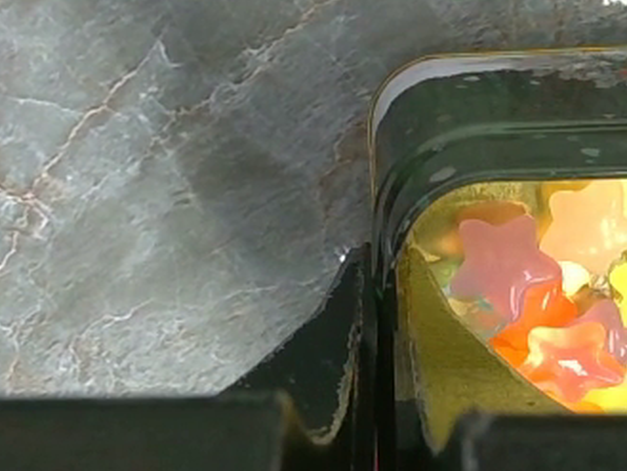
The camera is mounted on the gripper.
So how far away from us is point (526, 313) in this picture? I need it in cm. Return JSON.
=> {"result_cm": 15}
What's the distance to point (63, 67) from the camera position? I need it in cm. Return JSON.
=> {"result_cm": 15}
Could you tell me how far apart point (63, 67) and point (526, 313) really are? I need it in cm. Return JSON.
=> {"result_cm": 11}
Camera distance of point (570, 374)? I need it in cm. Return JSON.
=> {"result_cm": 16}
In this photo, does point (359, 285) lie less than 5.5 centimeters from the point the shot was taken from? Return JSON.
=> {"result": false}
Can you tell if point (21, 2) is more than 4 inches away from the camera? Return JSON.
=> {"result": true}
